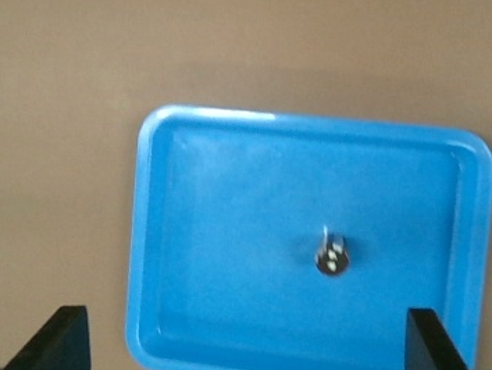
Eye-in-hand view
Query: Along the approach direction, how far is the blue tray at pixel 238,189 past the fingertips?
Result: Looks like 372 mm.
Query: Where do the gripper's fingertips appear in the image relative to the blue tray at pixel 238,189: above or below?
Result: The gripper's fingertips appear below the blue tray at pixel 238,189 in the image.
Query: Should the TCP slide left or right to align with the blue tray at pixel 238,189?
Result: Easy: left.
